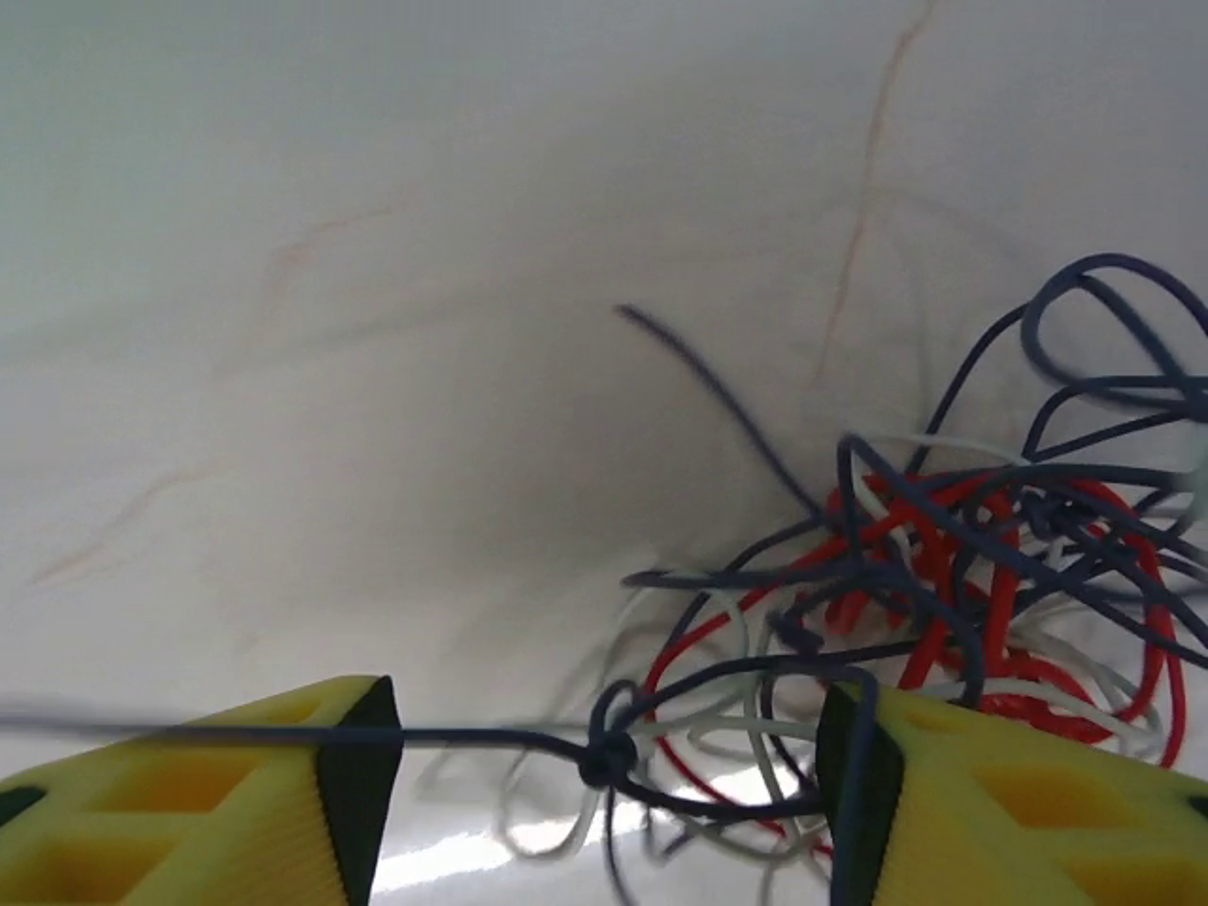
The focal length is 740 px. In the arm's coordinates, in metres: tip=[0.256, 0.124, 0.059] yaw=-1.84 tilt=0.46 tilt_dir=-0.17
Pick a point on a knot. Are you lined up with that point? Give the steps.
Knot: pixel (610, 755)
Where the gripper would land: (622, 631)
Error right in the picture: about -0.003 m
Error up in the picture: about -0.023 m
Picture right, in the arm's axes = (cos(yaw), sin(yaw)) = (cos(-1.84), sin(-1.84)) = (-0.266, -0.964)
Picture up, in the arm's axes = (-sin(yaw), cos(yaw)) = (0.964, -0.266)
Move = error right * picture right + error up * picture up = -0.003 * (-0.266, -0.964) + (-0.023) * (0.964, -0.266) = (-0.021, 0.009) m
Goal = tip + move = (0.256, 0.124) + (-0.021, 0.009) = (0.235, 0.133) m
Distance to move = sqrt((-0.021)^2 + 0.009^2) = 0.023 m
Lined up (within 0.02 m)? 0.023 >= 0.02, so no
